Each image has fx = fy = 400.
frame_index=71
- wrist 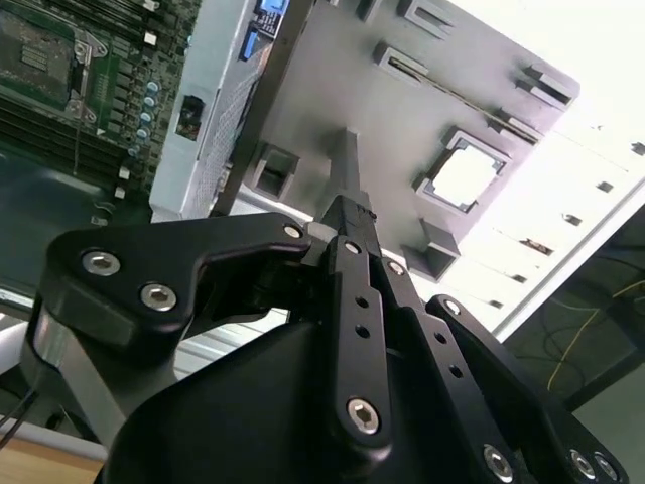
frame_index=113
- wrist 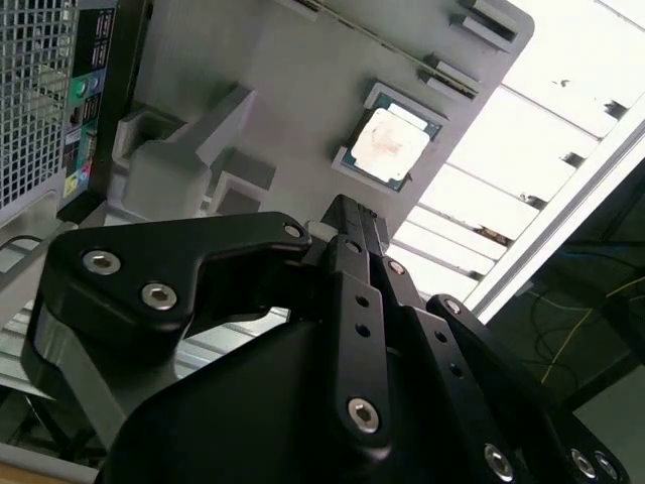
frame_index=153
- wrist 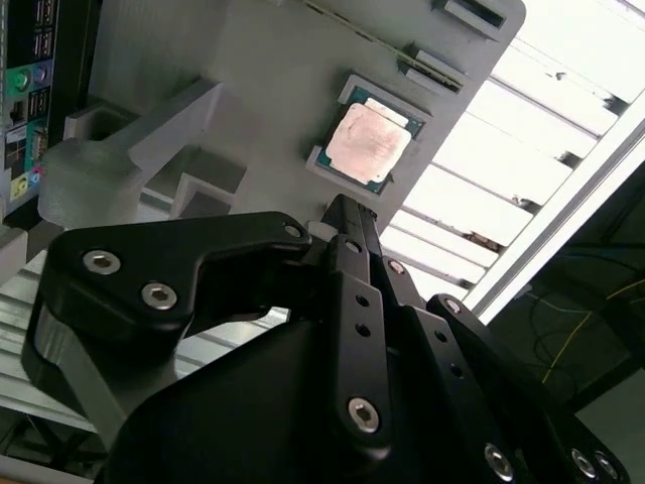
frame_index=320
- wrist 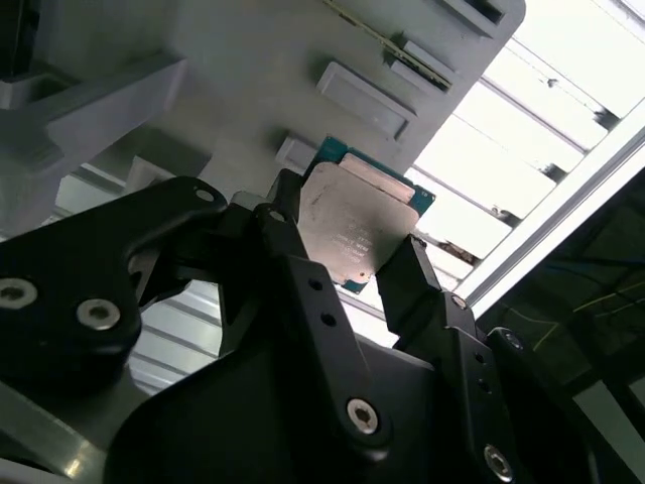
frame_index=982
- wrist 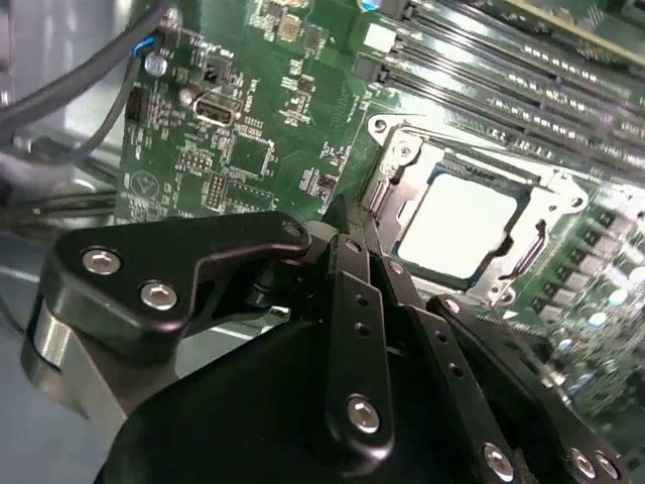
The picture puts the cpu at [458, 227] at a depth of 7 in.
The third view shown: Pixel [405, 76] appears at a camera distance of 9 in.
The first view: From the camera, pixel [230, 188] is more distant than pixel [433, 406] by 11 in.
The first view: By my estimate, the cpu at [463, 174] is 13 in from the camera.
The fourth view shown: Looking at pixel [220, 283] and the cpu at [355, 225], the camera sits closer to pixel [220, 283].
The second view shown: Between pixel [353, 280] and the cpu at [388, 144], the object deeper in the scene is the cpu at [388, 144].
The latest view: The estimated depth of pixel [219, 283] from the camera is 4 in.
